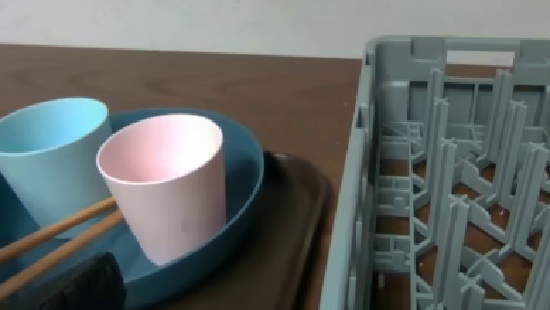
Prompt: what depth is the cups seen at [163, 204] at
In meters, please. Digits only.
Response: 0.273

Prompt: what depth is the point at [529, 248] at
In meters, please. Digits only.
Response: 0.288

Prompt: what depth is the point at [491, 266] at
In meters, please. Digits only.
Response: 0.271

